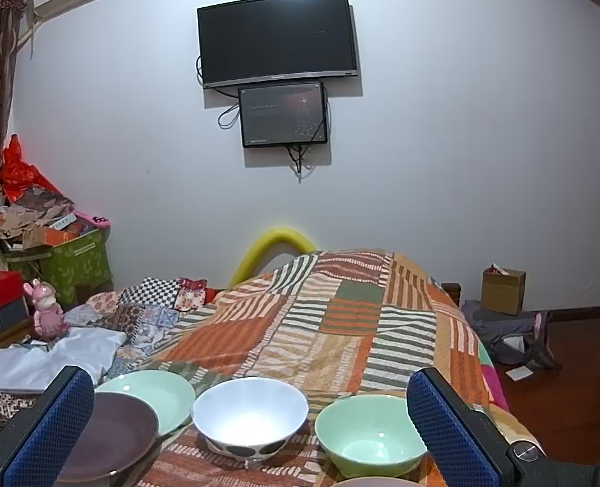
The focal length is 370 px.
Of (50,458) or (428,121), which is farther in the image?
(428,121)

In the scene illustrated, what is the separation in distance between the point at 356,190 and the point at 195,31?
1.148 m

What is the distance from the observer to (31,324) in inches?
42.98

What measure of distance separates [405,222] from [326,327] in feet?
3.824

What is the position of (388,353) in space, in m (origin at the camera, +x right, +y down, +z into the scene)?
(0.166, 0.198, 0.651)

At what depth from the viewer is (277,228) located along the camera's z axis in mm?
1852

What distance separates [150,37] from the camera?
1656mm

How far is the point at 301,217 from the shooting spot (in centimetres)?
182.8

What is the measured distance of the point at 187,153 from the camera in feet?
5.905

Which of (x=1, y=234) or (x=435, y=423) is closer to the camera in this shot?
(x=435, y=423)

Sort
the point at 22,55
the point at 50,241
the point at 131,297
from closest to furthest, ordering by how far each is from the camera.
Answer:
the point at 131,297 → the point at 50,241 → the point at 22,55

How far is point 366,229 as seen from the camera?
1.810 meters

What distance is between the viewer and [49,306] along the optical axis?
3.461ft

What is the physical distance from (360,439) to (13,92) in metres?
2.661

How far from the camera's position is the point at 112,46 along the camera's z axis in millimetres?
1678

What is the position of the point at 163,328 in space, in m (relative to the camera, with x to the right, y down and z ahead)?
(-0.454, 0.286, 1.170)

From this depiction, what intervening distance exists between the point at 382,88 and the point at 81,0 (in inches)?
71.54

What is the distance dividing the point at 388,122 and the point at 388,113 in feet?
0.154

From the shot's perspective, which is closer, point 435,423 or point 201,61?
point 435,423

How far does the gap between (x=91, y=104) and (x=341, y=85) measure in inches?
53.74

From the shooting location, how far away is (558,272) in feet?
5.763

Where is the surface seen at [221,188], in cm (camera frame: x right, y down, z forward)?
(-38.7, -27.9, 182.8)

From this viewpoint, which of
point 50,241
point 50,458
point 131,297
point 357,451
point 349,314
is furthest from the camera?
point 50,241
